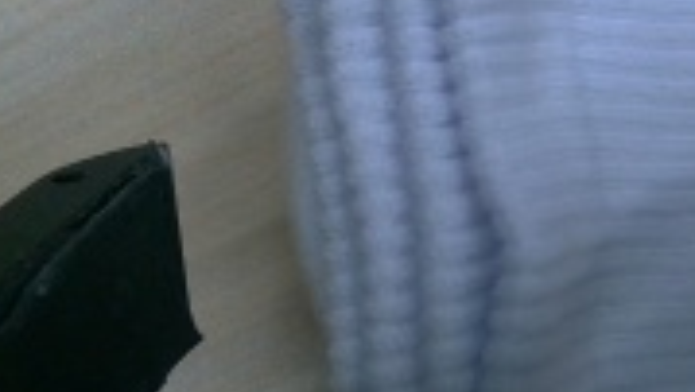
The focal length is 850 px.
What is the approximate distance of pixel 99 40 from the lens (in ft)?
0.422

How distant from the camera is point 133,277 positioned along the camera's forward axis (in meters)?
0.084

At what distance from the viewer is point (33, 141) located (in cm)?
13.1

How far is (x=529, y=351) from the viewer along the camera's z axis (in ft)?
0.320

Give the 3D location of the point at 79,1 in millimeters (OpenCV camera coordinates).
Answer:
(-37, -28, 128)

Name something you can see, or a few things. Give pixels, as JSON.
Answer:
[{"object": "folded white ribbed sock", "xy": [588, 192]}]

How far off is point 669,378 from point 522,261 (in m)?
0.027

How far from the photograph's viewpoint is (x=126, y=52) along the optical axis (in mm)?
129

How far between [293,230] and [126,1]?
4.1 cm

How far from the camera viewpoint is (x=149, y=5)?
12.8 centimetres

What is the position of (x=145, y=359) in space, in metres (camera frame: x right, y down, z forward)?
(-0.018, 0.015, 0.087)

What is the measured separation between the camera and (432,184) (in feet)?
0.319

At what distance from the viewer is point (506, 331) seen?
9.7 cm

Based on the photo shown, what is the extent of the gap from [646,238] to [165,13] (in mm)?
75
